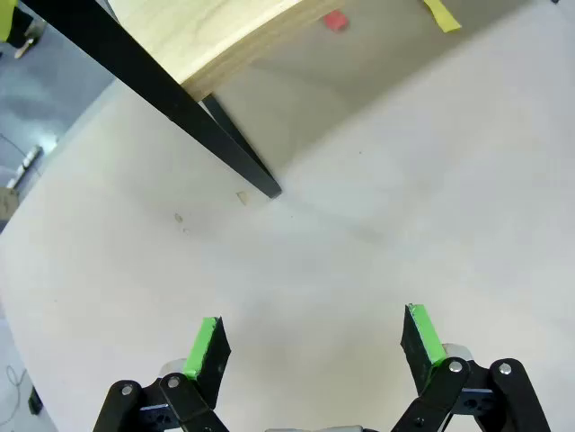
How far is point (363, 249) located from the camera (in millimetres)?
238

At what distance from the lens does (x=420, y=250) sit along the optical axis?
230 mm

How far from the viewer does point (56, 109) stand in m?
1.641

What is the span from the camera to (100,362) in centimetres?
27.1

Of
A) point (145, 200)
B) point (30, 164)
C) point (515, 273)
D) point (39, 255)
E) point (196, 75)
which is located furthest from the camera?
point (30, 164)

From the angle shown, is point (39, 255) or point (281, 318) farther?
point (39, 255)

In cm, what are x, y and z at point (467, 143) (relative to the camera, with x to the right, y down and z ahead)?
(14.2, -6.2, 23.2)

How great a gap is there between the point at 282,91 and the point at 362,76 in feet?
0.230

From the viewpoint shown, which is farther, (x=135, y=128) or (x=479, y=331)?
(x=135, y=128)

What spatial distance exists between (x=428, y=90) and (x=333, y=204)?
128 mm

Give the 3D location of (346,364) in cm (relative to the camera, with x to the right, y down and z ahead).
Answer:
(4.2, 10.9, 22.9)

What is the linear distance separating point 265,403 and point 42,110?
239.4 cm

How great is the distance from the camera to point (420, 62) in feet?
0.813

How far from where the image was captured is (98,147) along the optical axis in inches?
11.90

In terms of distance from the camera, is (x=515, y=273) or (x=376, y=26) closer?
(x=515, y=273)

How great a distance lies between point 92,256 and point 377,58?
32.9 centimetres

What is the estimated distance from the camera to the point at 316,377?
232 millimetres

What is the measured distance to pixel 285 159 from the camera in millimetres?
259

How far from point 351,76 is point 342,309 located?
19.0 centimetres

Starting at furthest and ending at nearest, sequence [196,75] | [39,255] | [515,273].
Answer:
[39,255], [515,273], [196,75]

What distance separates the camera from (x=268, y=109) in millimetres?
269

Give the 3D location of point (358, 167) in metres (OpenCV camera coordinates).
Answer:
(0.052, -0.041, 0.247)

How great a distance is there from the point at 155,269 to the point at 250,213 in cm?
10.0
